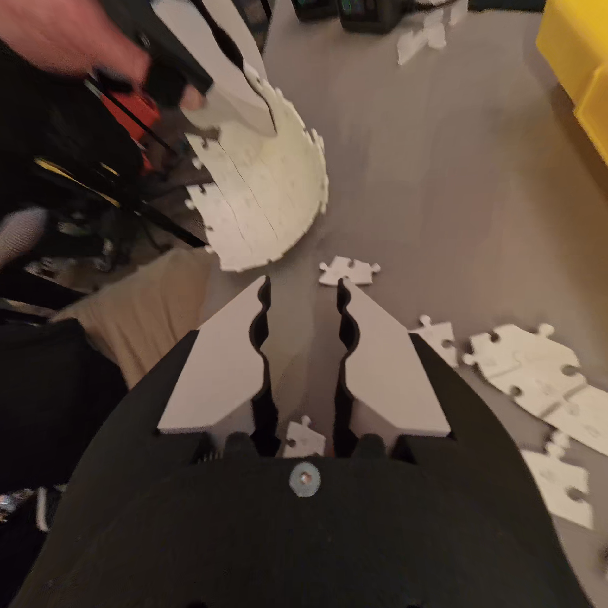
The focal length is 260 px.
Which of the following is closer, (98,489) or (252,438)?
(98,489)

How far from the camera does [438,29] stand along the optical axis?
240 millimetres

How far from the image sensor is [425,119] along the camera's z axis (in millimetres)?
210

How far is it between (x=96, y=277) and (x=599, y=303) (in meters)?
2.229

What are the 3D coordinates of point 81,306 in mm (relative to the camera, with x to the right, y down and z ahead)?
(-294, 3, 338)

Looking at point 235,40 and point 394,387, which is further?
point 235,40

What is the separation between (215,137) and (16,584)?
0.323 metres

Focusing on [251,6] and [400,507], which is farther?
[251,6]

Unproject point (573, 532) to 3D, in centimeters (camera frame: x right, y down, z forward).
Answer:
(11.9, 10.1, 11.3)

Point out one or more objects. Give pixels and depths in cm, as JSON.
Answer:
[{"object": "shell", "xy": [263, 197], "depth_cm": 22.6}, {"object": "yellow bin", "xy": [579, 66], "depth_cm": 13.1}]

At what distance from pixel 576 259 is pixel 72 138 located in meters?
1.437

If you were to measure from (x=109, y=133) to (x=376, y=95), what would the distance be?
131.3 centimetres

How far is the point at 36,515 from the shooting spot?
6.46 inches

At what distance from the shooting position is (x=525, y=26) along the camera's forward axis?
20.7 centimetres

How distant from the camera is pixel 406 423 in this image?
6.4cm

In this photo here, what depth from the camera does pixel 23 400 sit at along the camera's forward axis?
7.52 inches

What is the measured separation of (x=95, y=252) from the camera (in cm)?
152.0

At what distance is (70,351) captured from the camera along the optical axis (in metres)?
0.243
